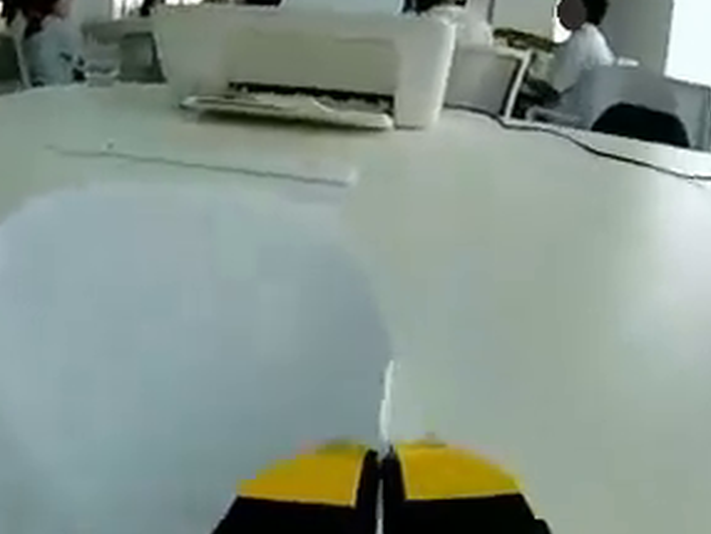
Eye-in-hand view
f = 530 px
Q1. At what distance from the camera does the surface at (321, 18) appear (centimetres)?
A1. 60.2 centimetres.

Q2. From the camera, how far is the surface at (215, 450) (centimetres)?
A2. 13.8 centimetres.

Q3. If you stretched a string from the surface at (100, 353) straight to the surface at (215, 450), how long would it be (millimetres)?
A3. 64 millimetres.

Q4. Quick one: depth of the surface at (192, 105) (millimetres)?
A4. 620 millimetres.

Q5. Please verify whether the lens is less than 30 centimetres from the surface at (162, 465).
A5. Yes.

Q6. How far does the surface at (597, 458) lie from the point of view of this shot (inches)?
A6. 5.6 inches.

